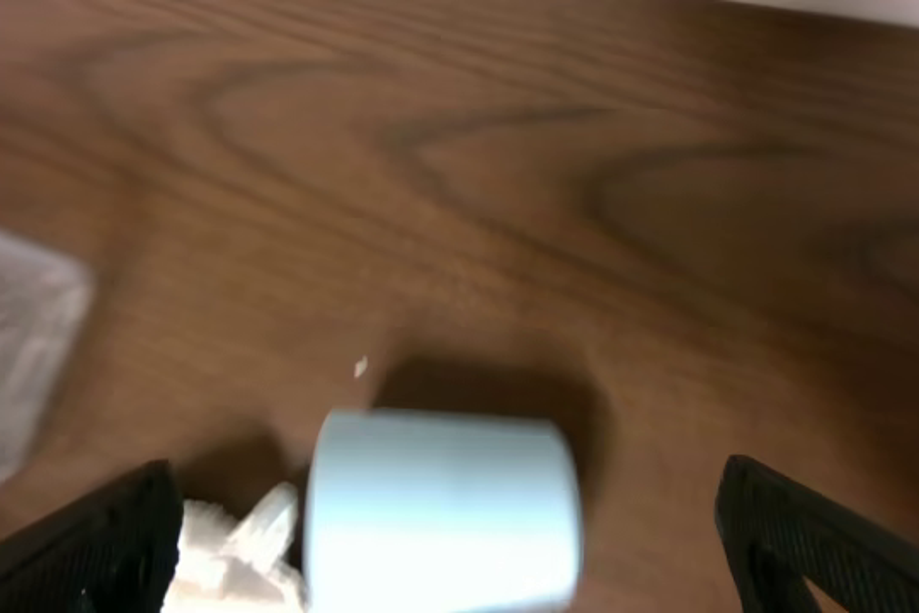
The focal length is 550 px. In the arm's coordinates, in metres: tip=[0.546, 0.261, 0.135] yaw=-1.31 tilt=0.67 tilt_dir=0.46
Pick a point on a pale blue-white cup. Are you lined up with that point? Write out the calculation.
Pale blue-white cup: at (443, 509)
Spot straight below the gripper: (475, 472)
Error right in the picture ≈ -0.009 m
Error up in the picture ≈ -0.011 m
Picture right, in the arm's axes = (cos(yaw), sin(yaw)) = (cos(-1.31), sin(-1.31)) = (0.258, -0.966)
Picture up, in the arm's axes = (-sin(yaw), cos(yaw)) = (0.966, 0.258)
Move = error right × picture right + error up × picture up = -0.009 × (0.258, -0.966) + (-0.011) × (0.966, 0.258) = (-0.013, 0.006) m
Goal = tip + move = (0.546, 0.261) + (-0.013, 0.006) = (0.533, 0.267) m
Length of the move = √((-0.013)² + 0.006²) = 0.014 m
Lined up (within 0.02 m)? 0.014 < 0.02, so yes
